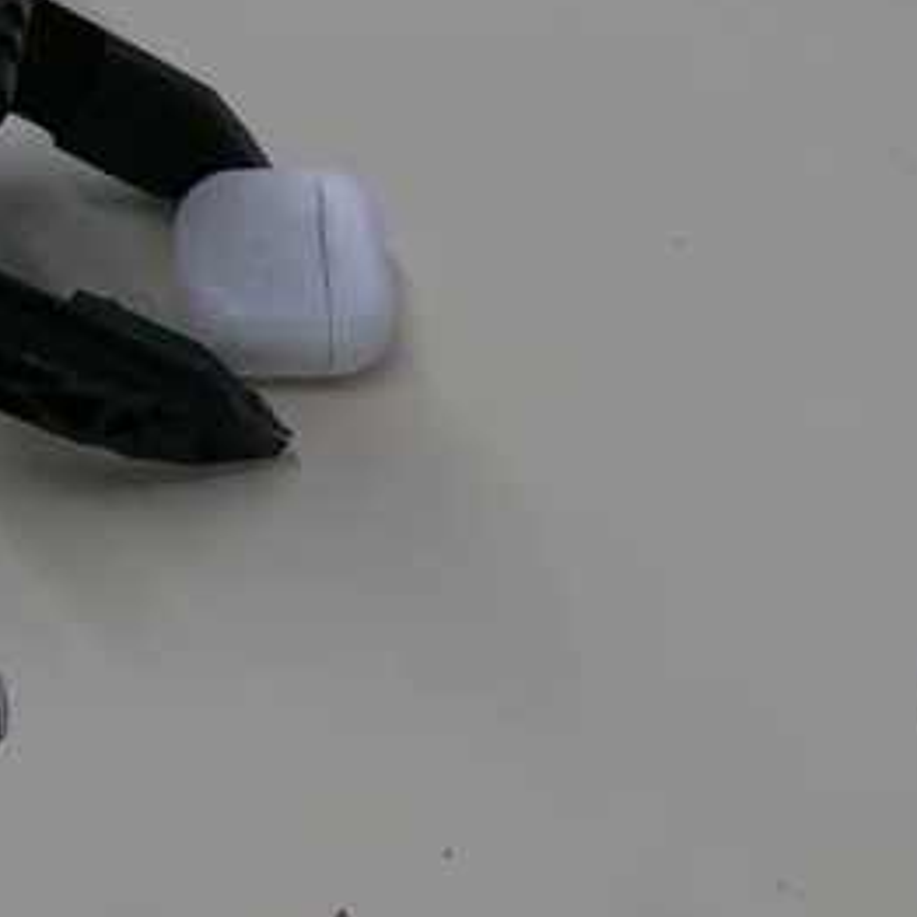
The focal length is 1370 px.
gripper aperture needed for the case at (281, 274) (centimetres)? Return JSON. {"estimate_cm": 4.5}
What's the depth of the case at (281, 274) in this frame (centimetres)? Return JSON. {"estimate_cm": 27.9}
